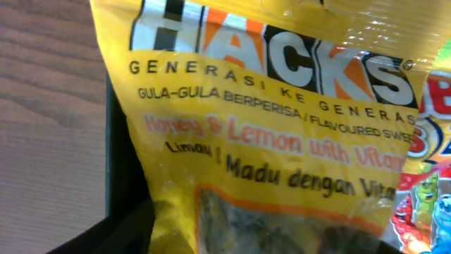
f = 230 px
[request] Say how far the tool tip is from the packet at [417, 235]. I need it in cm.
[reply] about 10.2 cm
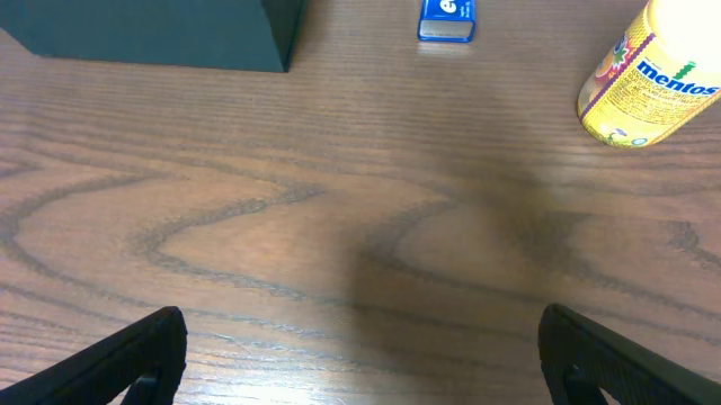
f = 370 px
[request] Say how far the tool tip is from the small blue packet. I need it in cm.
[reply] about 22.9 cm
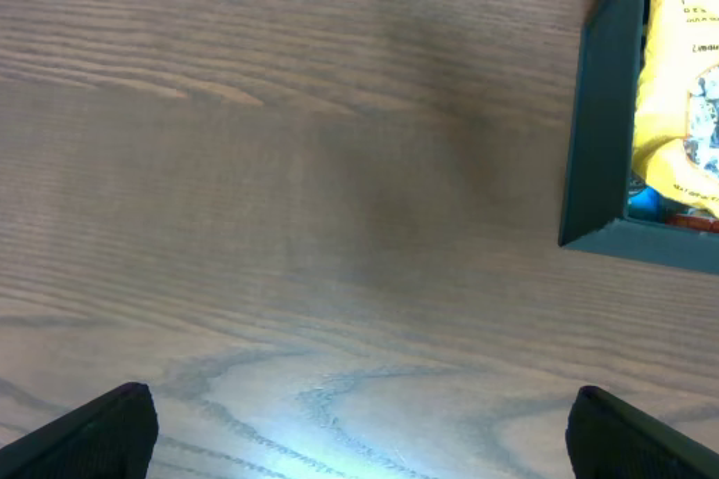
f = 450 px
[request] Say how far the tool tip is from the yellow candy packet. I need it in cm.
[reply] about 29.7 cm
